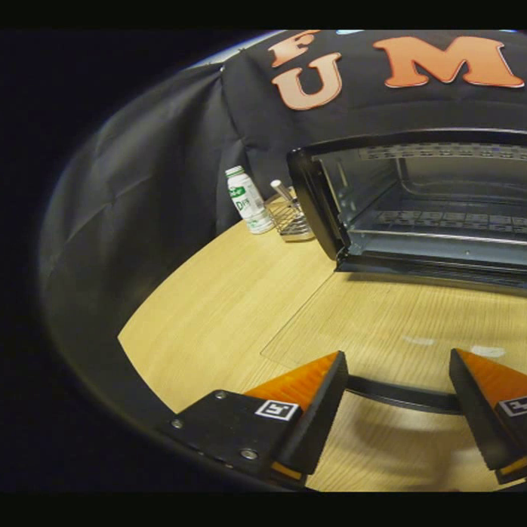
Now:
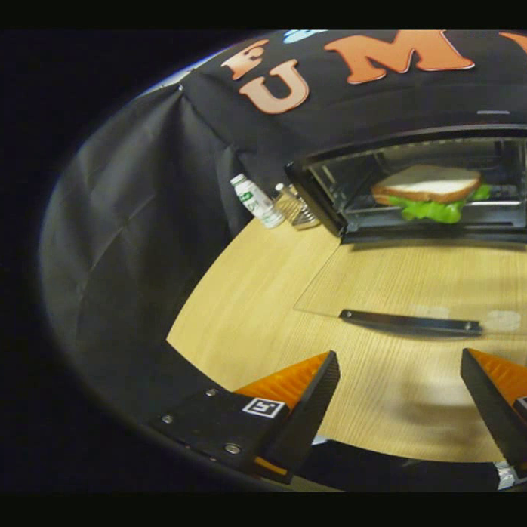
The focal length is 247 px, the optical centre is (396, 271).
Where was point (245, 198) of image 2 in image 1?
[235, 194]
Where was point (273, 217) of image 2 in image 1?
[262, 222]
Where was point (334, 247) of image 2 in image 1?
[326, 272]
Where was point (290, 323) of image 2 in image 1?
[253, 359]
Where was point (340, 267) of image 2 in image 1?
[329, 299]
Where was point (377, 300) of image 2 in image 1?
[374, 353]
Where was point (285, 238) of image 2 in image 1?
[269, 249]
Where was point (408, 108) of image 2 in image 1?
[435, 127]
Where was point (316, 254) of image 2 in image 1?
[302, 275]
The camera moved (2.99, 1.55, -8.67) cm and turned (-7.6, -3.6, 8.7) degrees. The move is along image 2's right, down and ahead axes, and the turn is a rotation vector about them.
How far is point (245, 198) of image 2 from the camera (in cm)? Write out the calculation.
In image 1: (235, 194)
Lens distortion: too large to triangulate
Estimated depth ≈ 52.3 cm
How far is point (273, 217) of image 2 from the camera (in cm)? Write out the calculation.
In image 1: (262, 222)
Lens distortion: too large to triangulate
Estimated depth ≈ 59.2 cm
